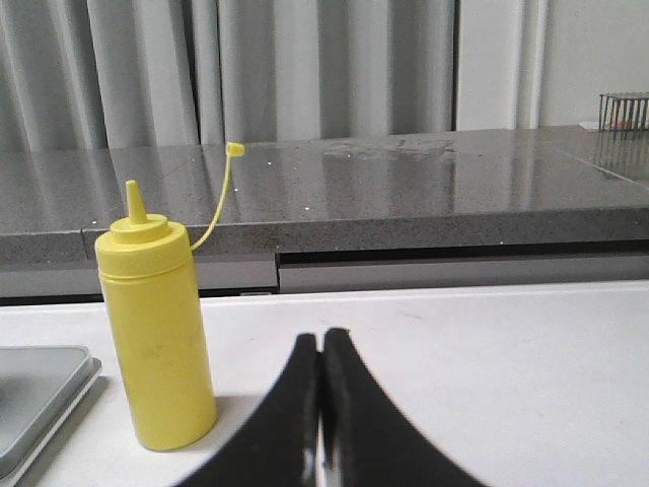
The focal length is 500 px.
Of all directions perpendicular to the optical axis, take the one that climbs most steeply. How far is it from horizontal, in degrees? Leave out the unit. 70
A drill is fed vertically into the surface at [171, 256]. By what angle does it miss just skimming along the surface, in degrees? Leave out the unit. 0
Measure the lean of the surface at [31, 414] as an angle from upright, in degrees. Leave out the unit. 87
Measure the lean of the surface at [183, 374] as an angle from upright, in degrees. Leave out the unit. 1
